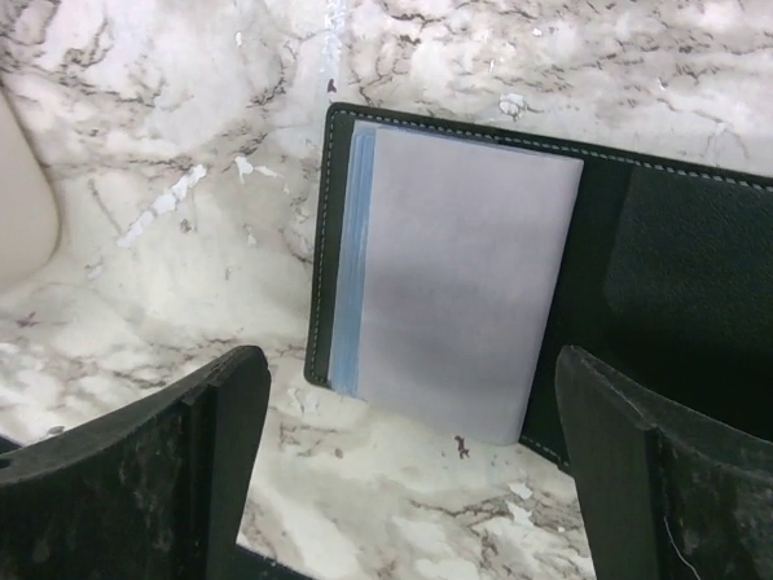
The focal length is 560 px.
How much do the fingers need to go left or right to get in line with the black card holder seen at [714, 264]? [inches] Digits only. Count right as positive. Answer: +3.2
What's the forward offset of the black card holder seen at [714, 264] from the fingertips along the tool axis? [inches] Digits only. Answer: 0.7
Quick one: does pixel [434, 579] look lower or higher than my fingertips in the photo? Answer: lower
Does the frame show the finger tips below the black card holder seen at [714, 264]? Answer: yes
